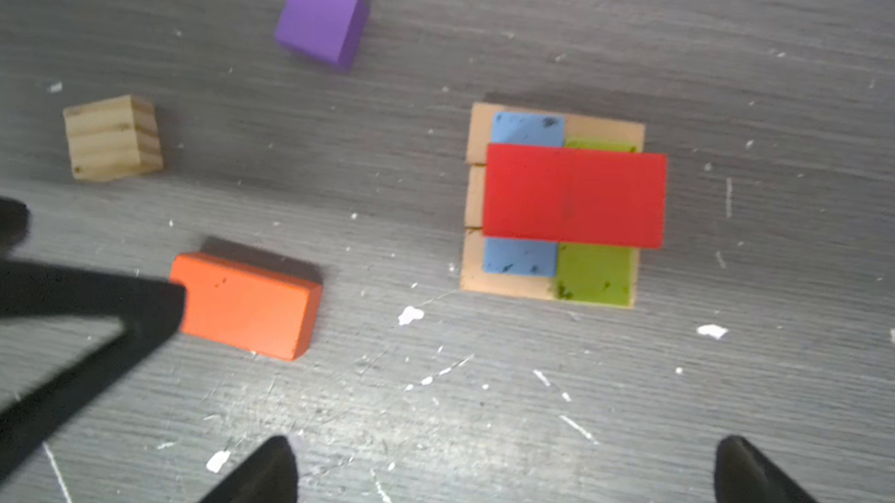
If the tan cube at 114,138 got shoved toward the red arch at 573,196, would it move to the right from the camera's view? Yes
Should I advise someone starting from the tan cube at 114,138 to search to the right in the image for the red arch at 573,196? Yes
